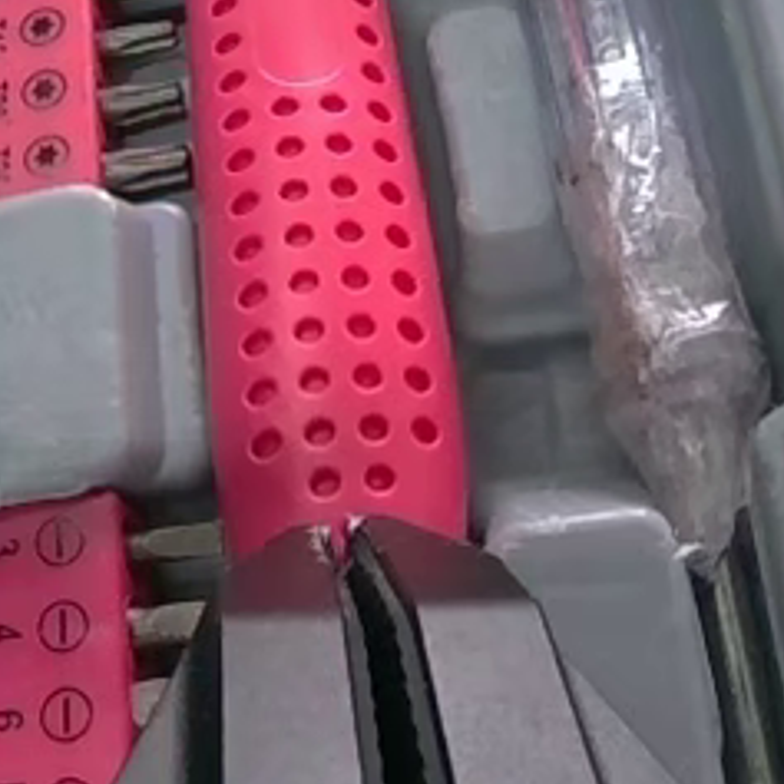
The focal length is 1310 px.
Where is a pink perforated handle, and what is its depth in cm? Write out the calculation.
Pixel: (325, 305)
Edge pixels: (198, 153), (409, 133)
Size in the image = √((409 − 198)² + (153 − 133)²) = 212 px
Real size ≈ 2.0 cm
Depth = focal length × real size ÷ size in the image = 1310 × 2.0 ÷ 212 = 12.4 cm
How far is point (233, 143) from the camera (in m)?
0.123
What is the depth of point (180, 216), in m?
0.129
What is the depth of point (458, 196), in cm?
12.8
